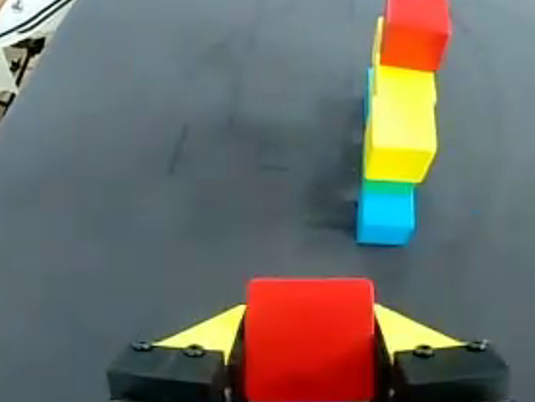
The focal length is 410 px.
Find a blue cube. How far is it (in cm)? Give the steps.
Pixel: (386, 204)
Edge pixels: (357, 213), (413, 213)
Size in the image = 413 - 357 = 56 px
Actual size: about 3.2 cm
Distance from the camera = focal length * actual size / size in the image = 410 * 3.2 / 56 = 23.4 cm
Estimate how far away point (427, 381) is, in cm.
6.5
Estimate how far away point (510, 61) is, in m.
0.34
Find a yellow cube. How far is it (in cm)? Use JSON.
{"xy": [398, 148], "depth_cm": 18.1}
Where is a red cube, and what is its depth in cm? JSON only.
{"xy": [415, 20], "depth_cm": 18.6}
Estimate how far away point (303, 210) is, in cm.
26.0
